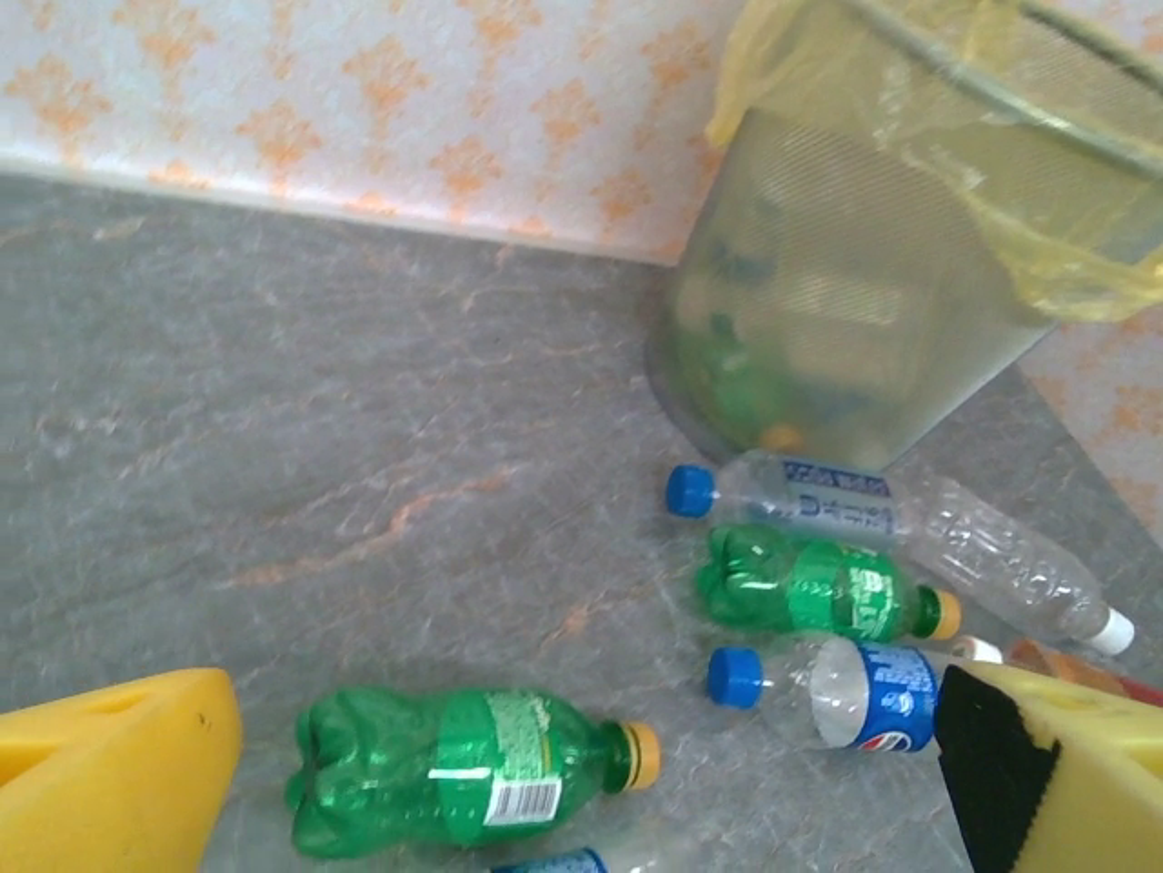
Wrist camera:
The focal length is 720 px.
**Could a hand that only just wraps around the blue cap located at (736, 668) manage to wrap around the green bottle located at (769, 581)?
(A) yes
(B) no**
(B) no

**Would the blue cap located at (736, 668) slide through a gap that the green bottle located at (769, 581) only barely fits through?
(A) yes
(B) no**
(A) yes

